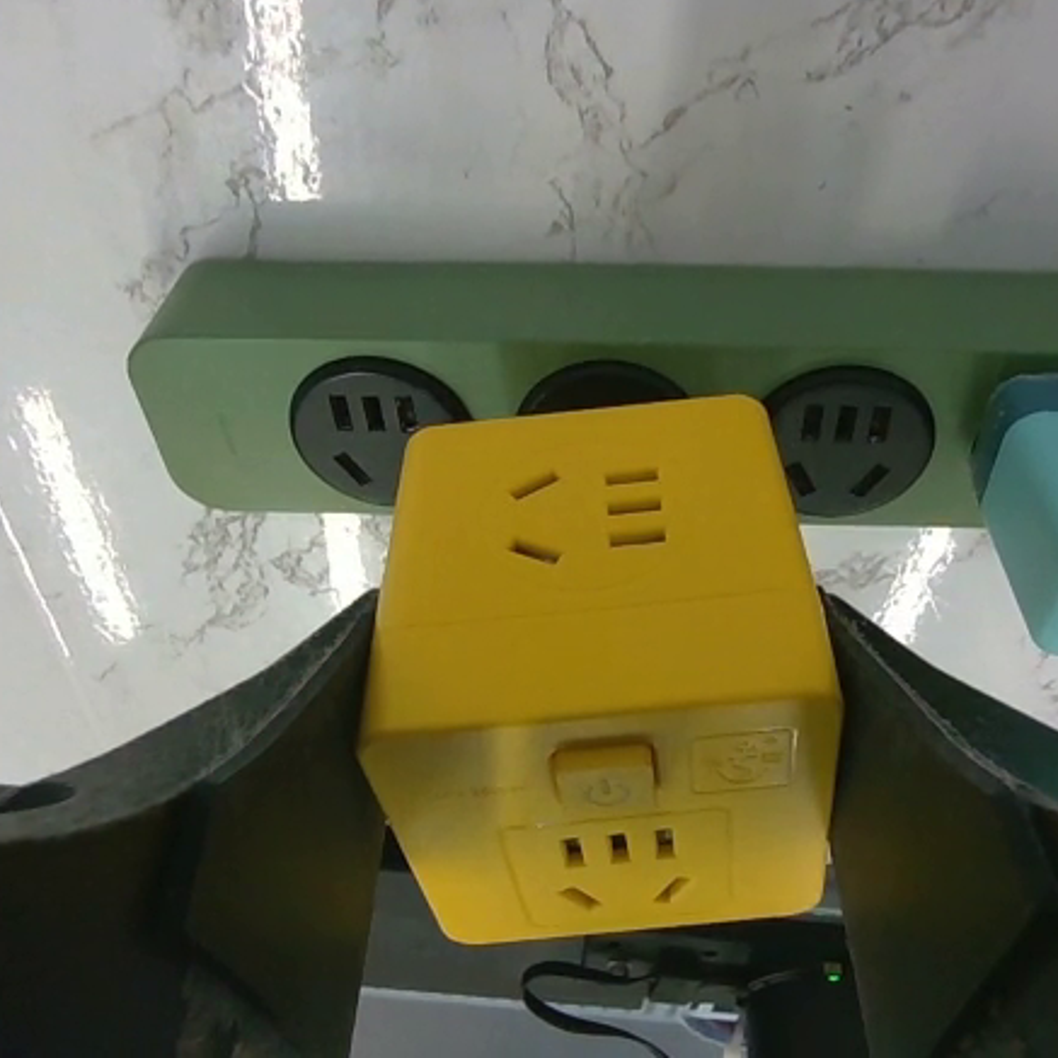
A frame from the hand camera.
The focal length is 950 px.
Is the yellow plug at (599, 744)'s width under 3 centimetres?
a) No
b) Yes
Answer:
a
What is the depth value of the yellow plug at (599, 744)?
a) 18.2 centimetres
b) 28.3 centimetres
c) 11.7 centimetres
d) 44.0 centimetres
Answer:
c
